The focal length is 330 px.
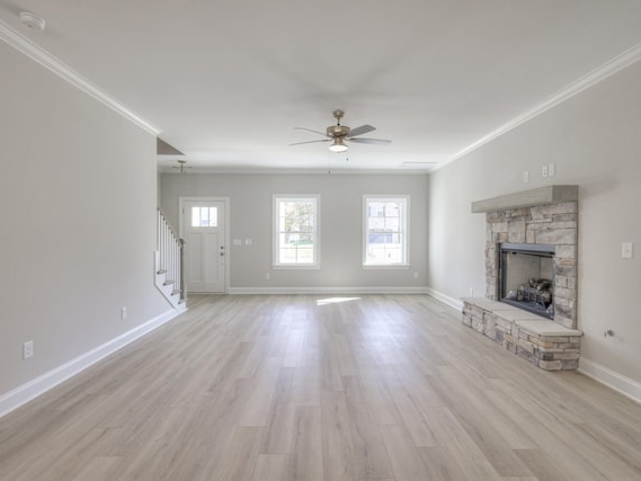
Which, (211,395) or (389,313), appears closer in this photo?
(211,395)

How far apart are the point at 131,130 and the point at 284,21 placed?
2771mm

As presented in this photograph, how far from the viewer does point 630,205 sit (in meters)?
2.72

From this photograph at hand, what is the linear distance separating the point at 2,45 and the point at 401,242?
6827 mm

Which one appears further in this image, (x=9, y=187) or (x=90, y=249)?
(x=90, y=249)

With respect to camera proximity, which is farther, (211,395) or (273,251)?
(273,251)

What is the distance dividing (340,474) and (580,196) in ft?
10.8

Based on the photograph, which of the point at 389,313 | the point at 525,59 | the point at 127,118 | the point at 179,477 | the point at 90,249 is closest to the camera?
the point at 179,477

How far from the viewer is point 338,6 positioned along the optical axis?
2156 mm

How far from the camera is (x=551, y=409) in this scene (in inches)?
96.9

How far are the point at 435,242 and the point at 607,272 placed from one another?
13.7ft

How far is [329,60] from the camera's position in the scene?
281 cm

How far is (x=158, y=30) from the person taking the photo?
2.41 metres

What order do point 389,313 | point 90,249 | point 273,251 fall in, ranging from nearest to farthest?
point 90,249, point 389,313, point 273,251

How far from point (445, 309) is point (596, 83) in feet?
12.9

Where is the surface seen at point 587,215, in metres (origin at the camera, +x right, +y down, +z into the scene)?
(2.55, -0.24, 3.16)

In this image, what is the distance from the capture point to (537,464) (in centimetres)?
186

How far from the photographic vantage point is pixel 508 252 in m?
4.54

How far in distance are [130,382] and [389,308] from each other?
421 cm

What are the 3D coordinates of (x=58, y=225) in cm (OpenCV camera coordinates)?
(-232, -13, 294)

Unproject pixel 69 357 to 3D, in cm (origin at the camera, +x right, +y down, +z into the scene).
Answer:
(-231, 108, 307)

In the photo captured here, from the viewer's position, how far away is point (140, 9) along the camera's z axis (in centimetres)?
218

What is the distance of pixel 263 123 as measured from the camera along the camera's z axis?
4328 millimetres
